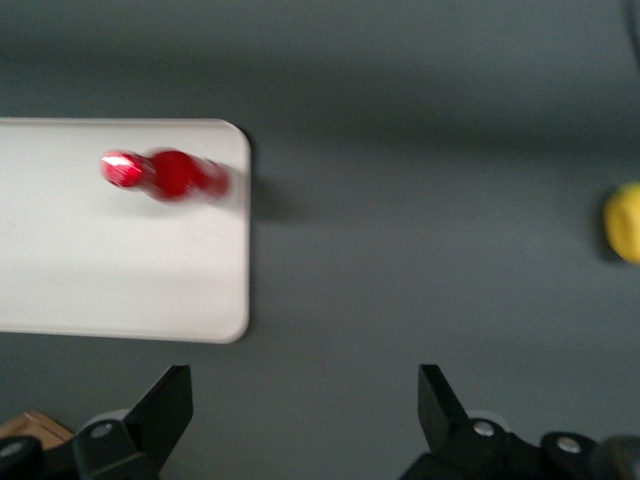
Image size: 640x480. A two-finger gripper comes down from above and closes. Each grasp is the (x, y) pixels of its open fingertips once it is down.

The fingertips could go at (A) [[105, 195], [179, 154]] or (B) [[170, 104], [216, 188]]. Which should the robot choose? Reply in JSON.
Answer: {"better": "A", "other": "misses"}

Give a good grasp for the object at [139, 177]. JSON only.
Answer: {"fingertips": [[124, 128], [175, 209]]}

